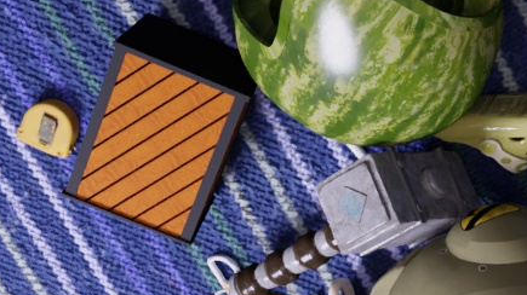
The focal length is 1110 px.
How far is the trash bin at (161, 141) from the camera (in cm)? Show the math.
Opposite edges: (199, 32), (124, 218)
Actual span ≈ 20.9 cm
Span in the image = √((199 − 124)² + (218 − 32)²) = 201 px
Distance = focal length × actual span / span in the image = 1110 × 20.9 / 201 = 115.4 cm
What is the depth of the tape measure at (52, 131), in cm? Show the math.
Opposite edges: (24, 114), (78, 137)
Actual span ≈ 6.7 cm
Span in the image = √((78 − 24)² + (137 − 114)²) = 59 px
Distance = focal length × actual span / span in the image = 1110 × 6.7 / 59 = 126.1 cm
